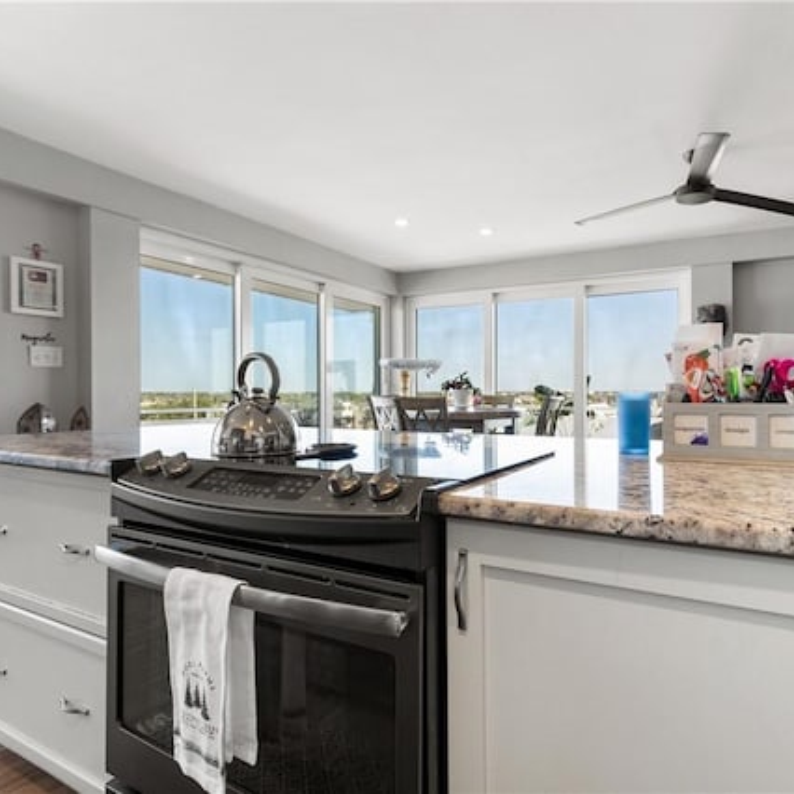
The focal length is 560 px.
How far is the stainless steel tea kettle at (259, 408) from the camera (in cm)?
128.1
